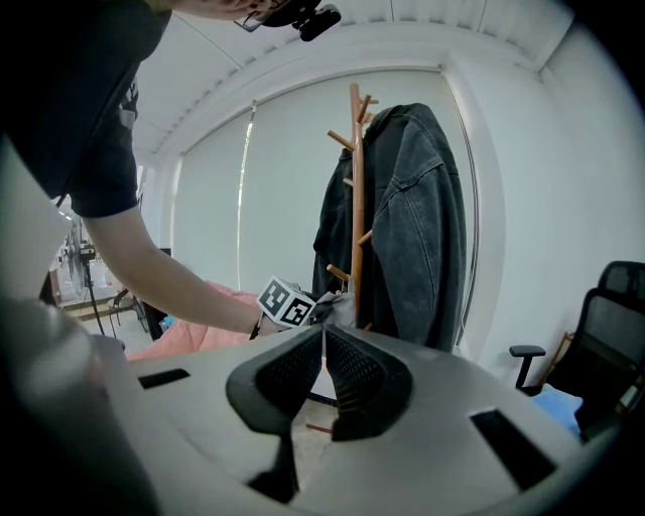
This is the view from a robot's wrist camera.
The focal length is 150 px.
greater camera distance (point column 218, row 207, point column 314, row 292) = point column 218, row 207
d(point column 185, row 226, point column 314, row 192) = 208.6 centimetres
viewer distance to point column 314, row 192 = 103.0 centimetres
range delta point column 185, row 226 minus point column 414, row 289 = 156.0 centimetres
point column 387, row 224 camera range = 23.3 centimetres
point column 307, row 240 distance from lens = 106.7 centimetres
